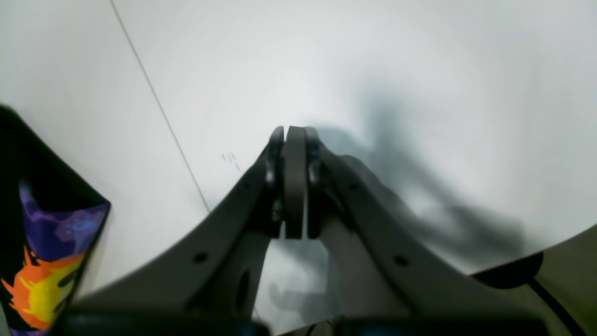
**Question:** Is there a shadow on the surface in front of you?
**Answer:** Yes, there is a soft shadow on it.

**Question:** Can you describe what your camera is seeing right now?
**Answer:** A plain white surface fills most of the view, with my black gripper reaching in from the bottom and casting soft shadows on it. At the left edge is a piece of black fabric with a purple, orange and yellow pattern. A thin dark line runs across the white surface, and a darker area shows past its edge at the lower right.

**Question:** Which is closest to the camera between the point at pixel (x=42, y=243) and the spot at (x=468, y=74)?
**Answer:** The spot at (x=468, y=74).

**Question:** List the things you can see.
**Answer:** White surface, black patterned fabric, black gripper, dark cable

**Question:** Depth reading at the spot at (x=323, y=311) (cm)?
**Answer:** Approx. 16.5 centimetres.

